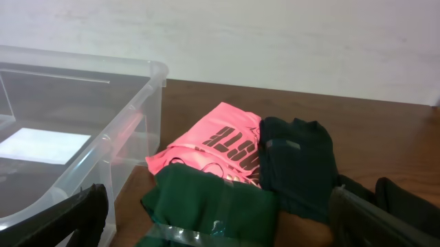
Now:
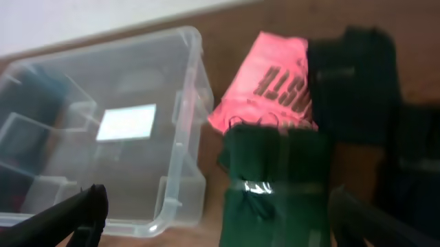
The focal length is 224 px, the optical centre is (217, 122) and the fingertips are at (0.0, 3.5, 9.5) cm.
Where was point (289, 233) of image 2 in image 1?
out of view
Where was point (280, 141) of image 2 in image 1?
[222, 189]
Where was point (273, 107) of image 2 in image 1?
[221, 159]
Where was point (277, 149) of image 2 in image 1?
[218, 196]
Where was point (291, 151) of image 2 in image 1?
[233, 203]
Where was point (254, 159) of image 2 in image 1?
[188, 201]
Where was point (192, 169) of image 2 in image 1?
[109, 205]
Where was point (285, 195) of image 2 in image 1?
out of view
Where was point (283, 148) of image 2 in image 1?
[225, 198]
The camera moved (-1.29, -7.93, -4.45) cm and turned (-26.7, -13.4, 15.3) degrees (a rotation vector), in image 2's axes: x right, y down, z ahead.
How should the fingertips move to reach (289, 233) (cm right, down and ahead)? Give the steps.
Same point in image 1: out of view, so can't triangulate
Depth ≈ 24.1 cm
Right of the camera ≈ 7.7 cm
Down from the camera ≈ 12.1 cm
From the fingertips = (right, down, depth) - fingertips = (7.7, 12.1, 24.1) - (0.0, 3.5, 9.5) = (7.7, 8.6, 14.6) cm
Between the fingers? no
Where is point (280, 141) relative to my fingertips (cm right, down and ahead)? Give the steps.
Same point in image 1: (222, 189)
Lens distortion: small
Without the rotation = (222, 189) rotated by (26.7, 13.4, -15.3) degrees = (279, 73)
Parallax in y = 73 - 141 = -68 px
Pixels from centre = 73 - 122 = -49 px
Depth = (focal length · move down - pixels from centre · move ahead) / parallax = (224 · (-7.93) - (-49) · (-4.45)) / (-68) = (-1776.32 - 218.05) / (-68) = -1994.37 / (-68) = 29.3 cm
Right of the camera = (x - centre x) · depth / focal length = (280 - 217) · 29.3 / 224 = 8.2 cm
Down from the camera = (y - centre y) · depth / focal length = (141 - 122) · 29.3 / 224 = 2.5 cm
From the fingertips = (right, down, depth) - fingertips = (8.2, 2.5, 29.3) - (0.0, 3.5, 9.5) = (8.2, -1.0, 19.8) cm
Between the fingers? no
